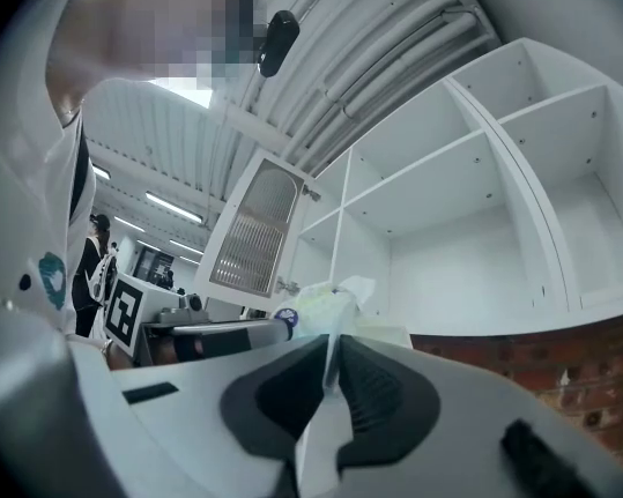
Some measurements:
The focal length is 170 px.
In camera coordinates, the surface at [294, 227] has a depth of 0.74 m.
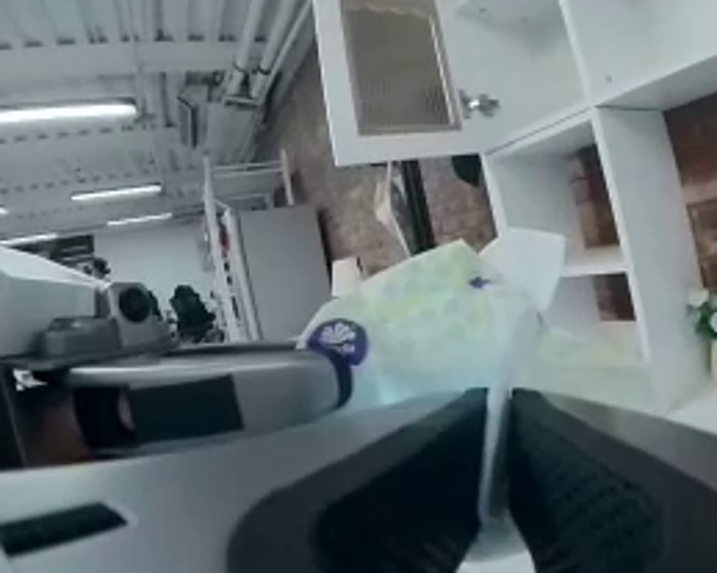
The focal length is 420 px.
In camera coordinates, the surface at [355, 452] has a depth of 0.08 m.
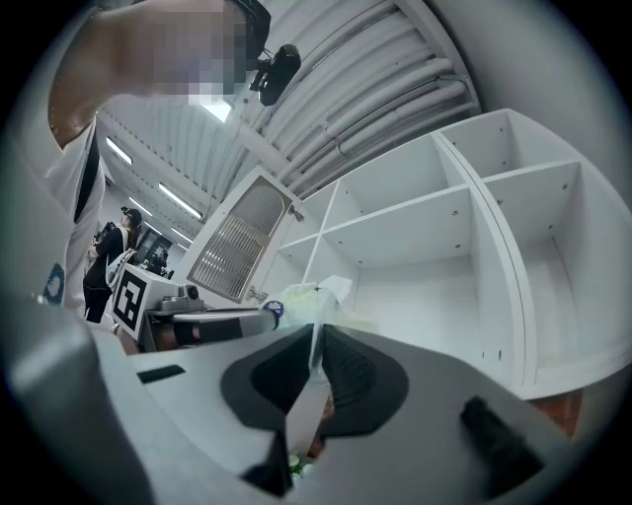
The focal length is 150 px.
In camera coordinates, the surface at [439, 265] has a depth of 0.38 m.
